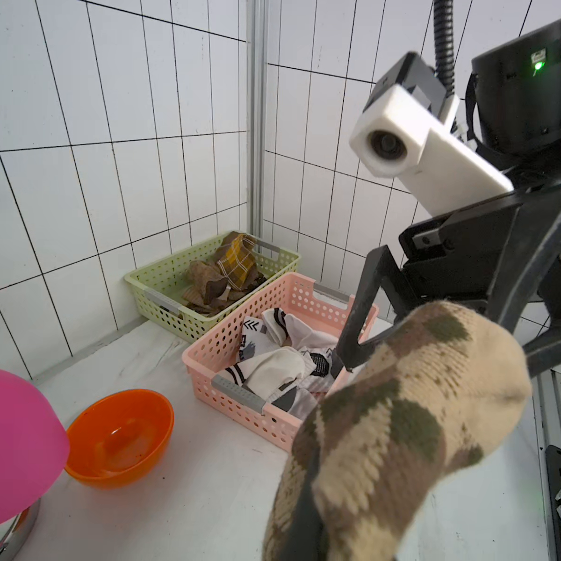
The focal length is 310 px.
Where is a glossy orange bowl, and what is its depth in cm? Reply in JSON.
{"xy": [120, 433], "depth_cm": 39.7}
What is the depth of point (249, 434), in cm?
44.3
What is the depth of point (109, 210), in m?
0.521
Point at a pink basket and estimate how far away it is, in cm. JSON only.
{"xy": [289, 295], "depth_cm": 68.1}
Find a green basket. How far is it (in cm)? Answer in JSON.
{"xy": [167, 279], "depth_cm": 66.3}
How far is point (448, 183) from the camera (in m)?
0.179
